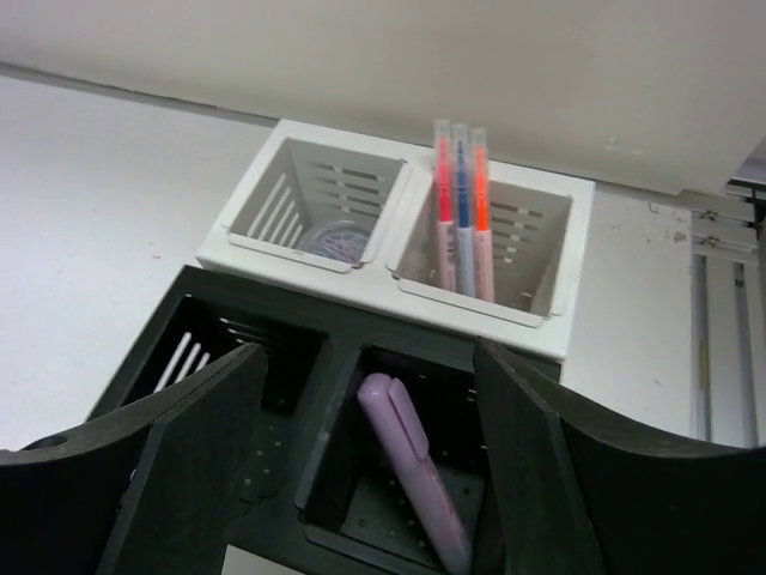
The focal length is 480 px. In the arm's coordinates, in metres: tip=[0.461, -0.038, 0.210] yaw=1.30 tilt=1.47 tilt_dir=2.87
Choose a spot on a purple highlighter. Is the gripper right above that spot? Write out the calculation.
Purple highlighter: pixel (384, 398)
Spot straight below the gripper: (377, 419)
Gap right in the picture ≈ 0.003 m
Gap up in the picture ≈ 0.008 m
Picture right, in the arm's axes = (cos(yaw), sin(yaw)) = (cos(1.30), sin(1.30)) = (0.267, 0.964)
Picture up, in the arm's axes = (-sin(yaw), cos(yaw)) = (-0.964, 0.267)
Move = gap right · picture right + gap up · picture up = 0.003 · (0.267, 0.964) + 0.008 · (-0.964, 0.267) = (-0.007, 0.005) m
Goal = tip + move = (0.461, -0.038) + (-0.007, 0.005) = (0.454, -0.033) m
Distance to move = √((-0.007)² + 0.005²) = 0.009 m
Lined up (within 0.02 m)? 0.009 < 0.02, so yes
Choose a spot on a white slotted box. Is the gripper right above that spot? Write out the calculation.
White slotted box: pixel (315, 174)
Spot straight below the gripper: (377, 419)
Gap right in the picture ≈ -0.039 m
Gap up in the picture ≈ 0.158 m
Picture right, in the arm's axes = (cos(yaw), sin(yaw)) = (cos(1.30), sin(1.30)) = (0.267, 0.964)
Picture up, in the arm's axes = (-sin(yaw), cos(yaw)) = (-0.964, 0.267)
Move = gap right · picture right + gap up · picture up = -0.039 · (0.267, 0.964) + 0.158 · (-0.964, 0.267) = (-0.163, 0.005) m
Goal = tip + move = (0.461, -0.038) + (-0.163, 0.005) = (0.298, -0.033) m
Distance to move = √((-0.163)² + 0.005²) = 0.163 m
Lined up (within 0.02 m)? 0.163 ≥ 0.02, so no
